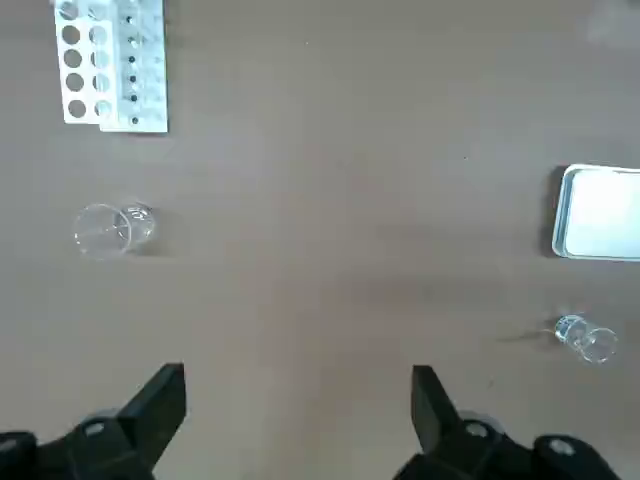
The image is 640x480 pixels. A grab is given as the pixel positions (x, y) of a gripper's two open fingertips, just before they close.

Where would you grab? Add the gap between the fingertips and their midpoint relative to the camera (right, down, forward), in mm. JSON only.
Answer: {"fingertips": [[125, 227], [146, 221]], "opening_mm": 36, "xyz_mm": [-294, -33, 612]}

